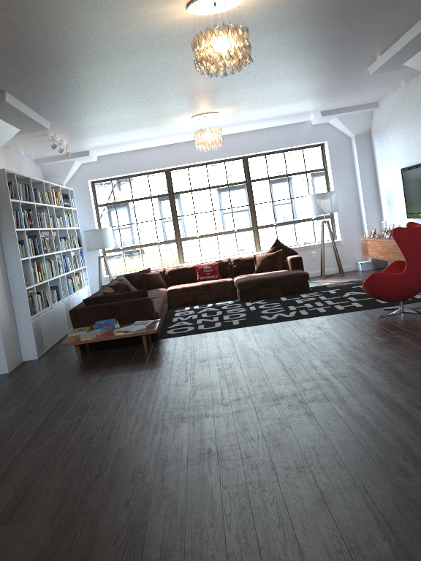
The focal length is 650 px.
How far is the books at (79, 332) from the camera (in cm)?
793.5
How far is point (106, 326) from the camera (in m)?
7.955
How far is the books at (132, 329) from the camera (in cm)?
754.3
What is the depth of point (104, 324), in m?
7.958
